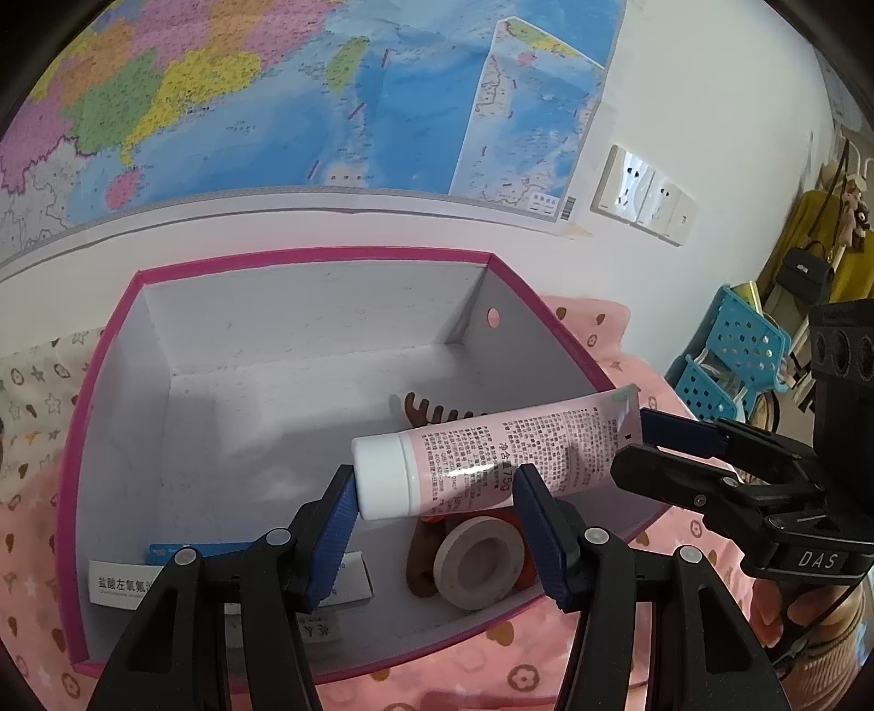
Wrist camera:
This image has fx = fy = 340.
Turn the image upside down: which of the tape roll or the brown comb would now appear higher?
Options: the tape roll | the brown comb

the tape roll

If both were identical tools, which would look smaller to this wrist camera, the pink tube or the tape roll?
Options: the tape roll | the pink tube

the tape roll

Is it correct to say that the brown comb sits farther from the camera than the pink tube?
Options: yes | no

yes

